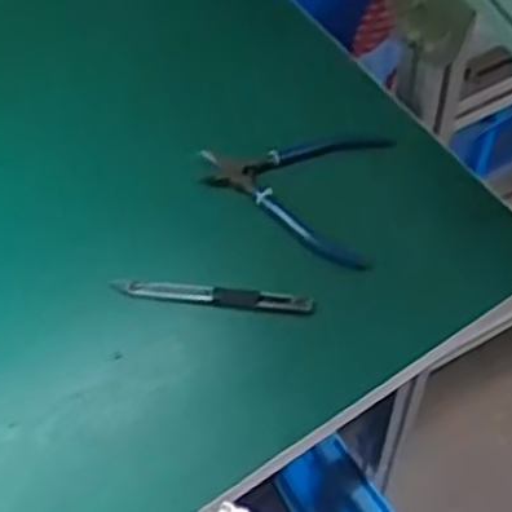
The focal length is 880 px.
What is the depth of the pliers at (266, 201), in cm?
65.7
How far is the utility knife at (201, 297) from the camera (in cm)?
60.8
